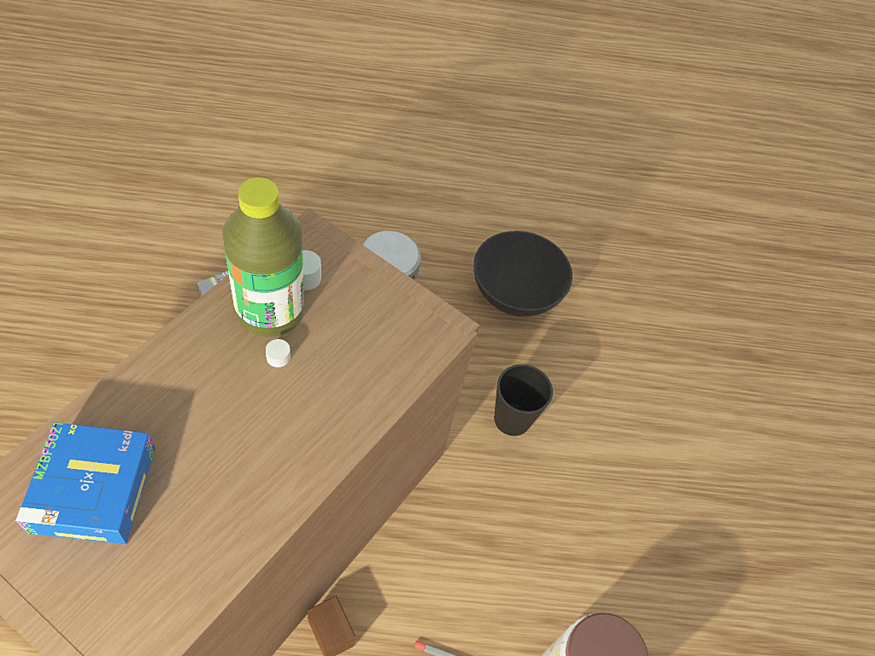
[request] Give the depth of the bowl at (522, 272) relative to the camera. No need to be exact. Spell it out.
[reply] one hundred fourteen centimetres
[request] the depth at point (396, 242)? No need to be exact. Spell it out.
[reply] one hundred eleven centimetres
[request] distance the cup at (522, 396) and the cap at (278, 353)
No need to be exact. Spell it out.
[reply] forty centimetres
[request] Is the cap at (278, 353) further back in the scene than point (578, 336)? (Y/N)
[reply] N
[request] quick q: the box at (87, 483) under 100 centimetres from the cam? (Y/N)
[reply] Y
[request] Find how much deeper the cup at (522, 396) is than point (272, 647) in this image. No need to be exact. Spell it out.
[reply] twenty centimetres
